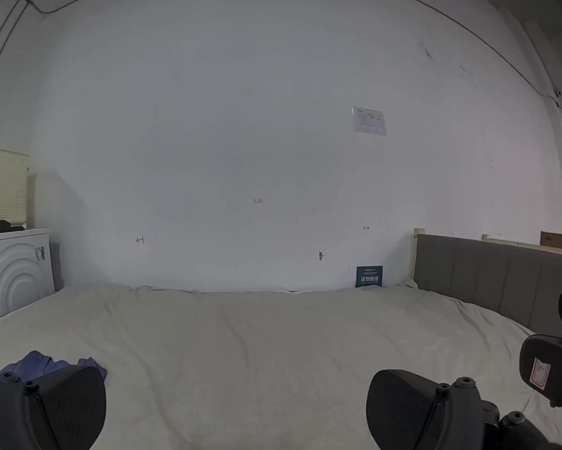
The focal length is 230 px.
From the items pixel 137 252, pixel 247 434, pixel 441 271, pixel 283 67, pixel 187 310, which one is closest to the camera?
pixel 247 434

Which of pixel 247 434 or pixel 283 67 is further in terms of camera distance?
pixel 283 67

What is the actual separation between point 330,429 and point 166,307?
75.1cm

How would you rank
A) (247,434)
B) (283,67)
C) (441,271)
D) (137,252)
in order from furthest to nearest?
1. (283,67)
2. (137,252)
3. (441,271)
4. (247,434)

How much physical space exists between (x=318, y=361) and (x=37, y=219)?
1.810m

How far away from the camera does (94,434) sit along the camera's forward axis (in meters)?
0.041

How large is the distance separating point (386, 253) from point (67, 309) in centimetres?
161.4

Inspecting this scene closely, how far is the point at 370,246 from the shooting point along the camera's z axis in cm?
129.2

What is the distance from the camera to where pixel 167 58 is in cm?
110.6

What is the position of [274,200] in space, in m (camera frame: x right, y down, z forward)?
(-0.032, -0.126, 1.210)

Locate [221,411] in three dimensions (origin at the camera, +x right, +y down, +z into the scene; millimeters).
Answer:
(-94, 335, 323)

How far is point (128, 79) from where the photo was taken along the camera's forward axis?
3.514 feet

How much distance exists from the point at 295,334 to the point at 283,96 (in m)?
1.186

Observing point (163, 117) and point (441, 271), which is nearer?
point (441, 271)

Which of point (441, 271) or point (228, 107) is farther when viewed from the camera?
point (228, 107)

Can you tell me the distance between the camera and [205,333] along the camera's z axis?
632 mm

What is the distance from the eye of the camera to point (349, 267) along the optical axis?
1273 millimetres

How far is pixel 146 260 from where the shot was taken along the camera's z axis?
1.106 meters

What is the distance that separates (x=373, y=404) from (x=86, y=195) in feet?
5.050

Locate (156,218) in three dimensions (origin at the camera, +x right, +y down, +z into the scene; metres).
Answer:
(-0.647, -0.045, 1.117)

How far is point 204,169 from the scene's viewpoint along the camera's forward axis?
3.794ft

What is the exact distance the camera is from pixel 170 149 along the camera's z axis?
3.696 ft

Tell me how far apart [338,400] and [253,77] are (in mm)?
1465
